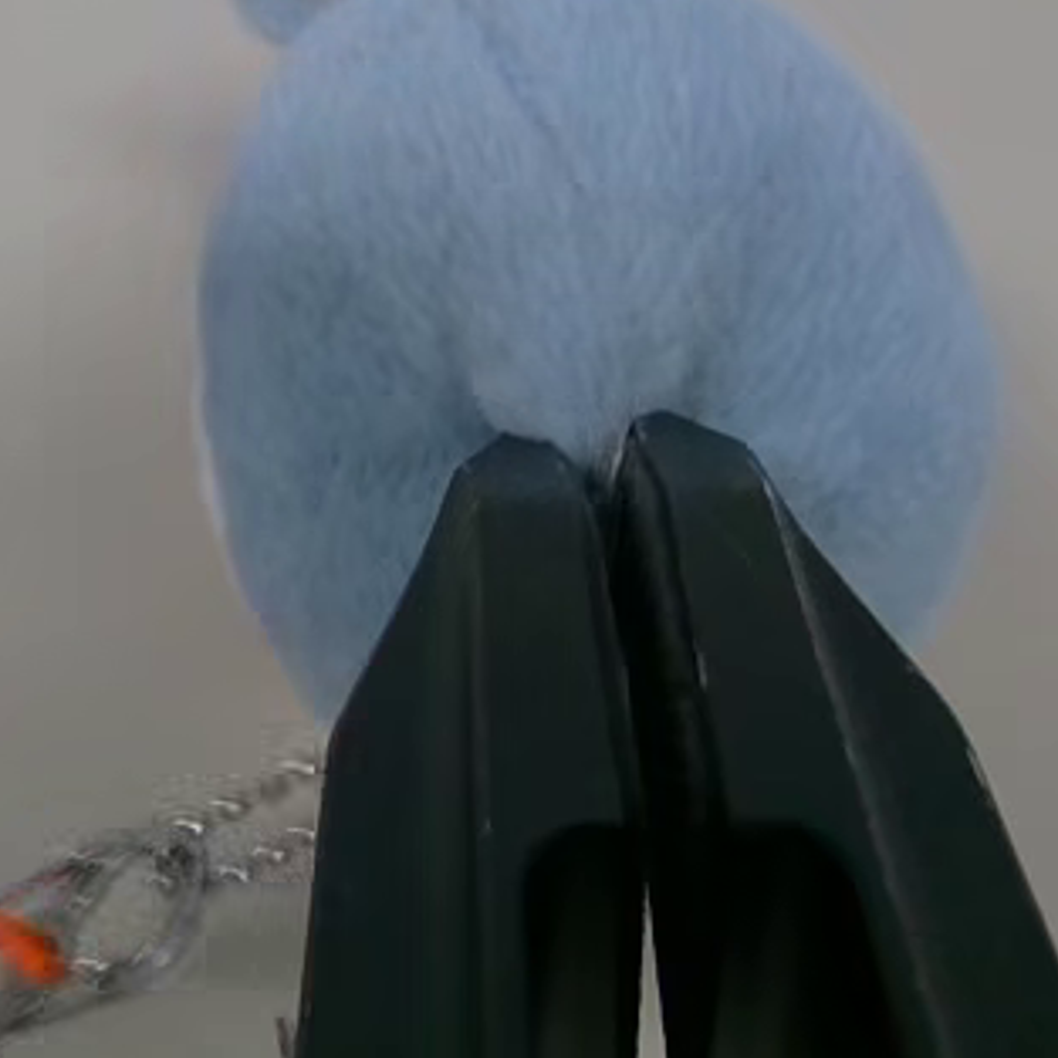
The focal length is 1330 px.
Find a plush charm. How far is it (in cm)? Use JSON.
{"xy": [562, 190], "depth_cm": 10.0}
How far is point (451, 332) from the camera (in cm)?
10.0
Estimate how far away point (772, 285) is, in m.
0.105
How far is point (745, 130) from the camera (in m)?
0.107
